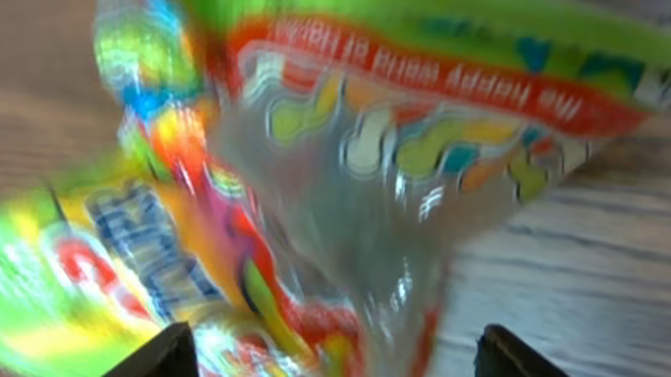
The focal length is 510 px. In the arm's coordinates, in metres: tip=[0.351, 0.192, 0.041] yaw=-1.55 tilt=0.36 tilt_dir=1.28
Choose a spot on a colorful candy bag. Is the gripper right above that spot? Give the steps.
Colorful candy bag: pixel (366, 91)
Going straight down, the gripper lands at: (395, 237)
Offset right in the picture ~ -0.002 m
Offset up in the picture ~ 0.045 m
Picture right, in the arm's axes = (cos(yaw), sin(yaw)) = (cos(-1.55), sin(-1.55)) = (0.021, -1.000)
Picture up, in the arm's axes = (-sin(yaw), cos(yaw)) = (1.000, 0.021)
Move = offset right * picture right + offset up * picture up = -0.002 * (0.021, -1.000) + 0.045 * (1.000, 0.021) = (0.045, 0.003) m
Goal = tip + move = (0.351, 0.192) + (0.045, 0.003) = (0.396, 0.195) m
Distance to move = sqrt(0.045**2 + 0.003**2) = 0.045 m
Lined up (within 0.02 m)? 0.045 >= 0.02, so no
